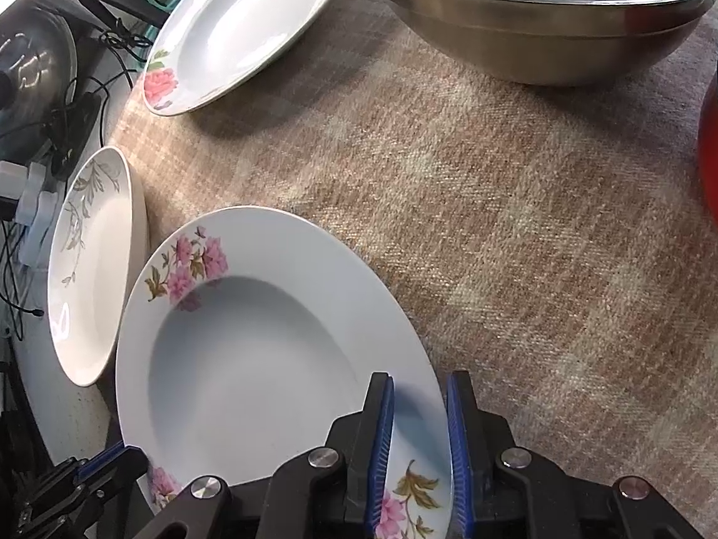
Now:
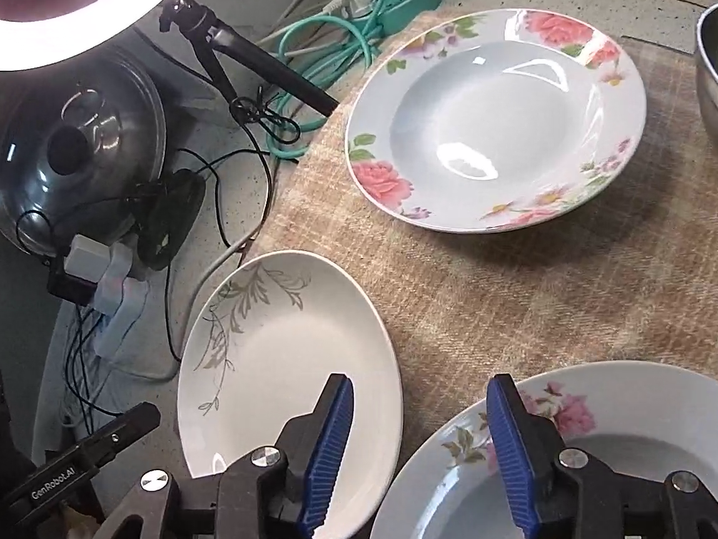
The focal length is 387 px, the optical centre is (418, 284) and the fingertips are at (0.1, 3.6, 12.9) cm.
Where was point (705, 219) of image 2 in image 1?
[405, 76]
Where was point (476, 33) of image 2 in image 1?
out of view
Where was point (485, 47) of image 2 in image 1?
out of view
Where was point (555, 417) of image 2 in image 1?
[202, 257]
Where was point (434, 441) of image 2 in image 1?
[141, 279]
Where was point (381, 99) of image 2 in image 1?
[184, 18]
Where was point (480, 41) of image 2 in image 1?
out of view
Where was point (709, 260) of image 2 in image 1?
[391, 115]
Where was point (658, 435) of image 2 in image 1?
[275, 280]
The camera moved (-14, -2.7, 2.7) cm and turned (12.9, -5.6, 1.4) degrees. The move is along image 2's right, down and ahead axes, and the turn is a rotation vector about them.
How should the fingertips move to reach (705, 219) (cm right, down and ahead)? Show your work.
In image 1: (405, 76)
Lens distortion: too large to triangulate
Depth ≈ 15.9 cm
Right of the camera ≈ 14.9 cm
Down from the camera ≈ -3.4 cm
Offset = (right, down, depth) - fingertips = (14.9, -3.4, 15.9) - (0.1, 3.6, 12.9) = (14.8, -7.0, 3.0) cm
Between the fingers? no
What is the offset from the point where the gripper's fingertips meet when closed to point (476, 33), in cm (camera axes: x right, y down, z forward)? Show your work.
In image 1: out of view, so can't triangulate
Depth ≈ 22.7 cm
Right of the camera ≈ 4.1 cm
Down from the camera ≈ -17.5 cm
Offset = (right, down, depth) - fingertips = (4.1, -17.5, 22.7) - (0.1, 3.6, 12.9) = (4.0, -21.1, 9.8) cm
Between the fingers? no
